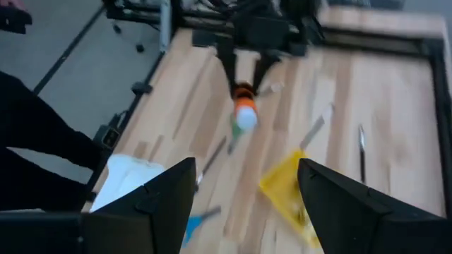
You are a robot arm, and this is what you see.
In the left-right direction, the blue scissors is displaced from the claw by 7 cm left.
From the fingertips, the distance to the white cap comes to 22 cm.
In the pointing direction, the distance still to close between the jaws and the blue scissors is 28 cm.
